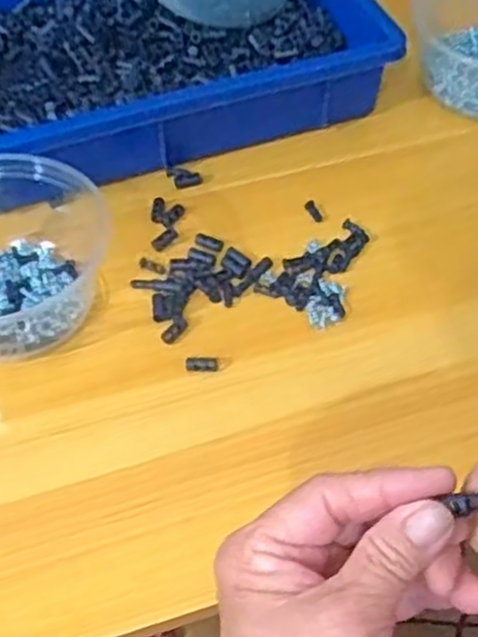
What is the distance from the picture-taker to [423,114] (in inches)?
24.60

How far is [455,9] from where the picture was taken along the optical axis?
0.74 m

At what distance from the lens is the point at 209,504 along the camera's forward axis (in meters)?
0.40

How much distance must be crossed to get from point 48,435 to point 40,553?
0.244 ft

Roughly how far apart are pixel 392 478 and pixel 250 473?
180mm

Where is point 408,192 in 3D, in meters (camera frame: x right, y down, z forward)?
(0.122, -0.084, 0.570)

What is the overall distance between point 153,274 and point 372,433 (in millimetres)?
179

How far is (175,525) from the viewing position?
38.7 cm

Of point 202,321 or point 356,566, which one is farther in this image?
point 202,321

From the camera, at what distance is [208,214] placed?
1.792ft

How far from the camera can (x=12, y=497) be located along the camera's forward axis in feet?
1.29

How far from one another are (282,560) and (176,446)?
0.639 feet

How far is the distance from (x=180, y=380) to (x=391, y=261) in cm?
17.4

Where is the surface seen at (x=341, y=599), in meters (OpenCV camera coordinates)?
(0.032, 0.086, 0.218)

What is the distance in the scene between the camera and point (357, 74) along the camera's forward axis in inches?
23.03

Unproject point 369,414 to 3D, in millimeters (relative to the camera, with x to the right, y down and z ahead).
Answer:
(77, 58, 439)

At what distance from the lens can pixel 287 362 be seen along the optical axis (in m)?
0.46

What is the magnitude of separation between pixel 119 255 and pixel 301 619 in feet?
1.13

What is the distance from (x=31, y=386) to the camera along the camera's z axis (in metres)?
0.45
